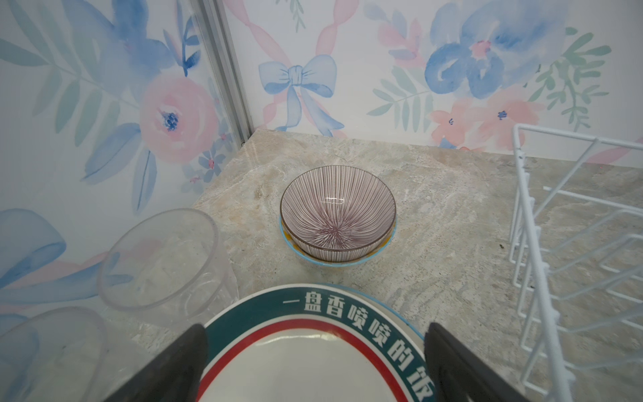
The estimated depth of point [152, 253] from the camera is 8.1 in.
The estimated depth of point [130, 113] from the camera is 10.9 in.
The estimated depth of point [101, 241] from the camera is 10.6 in.
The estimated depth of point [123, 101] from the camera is 10.5 in.
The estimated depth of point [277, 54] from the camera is 14.9 in.
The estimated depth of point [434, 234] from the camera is 10.8 in.
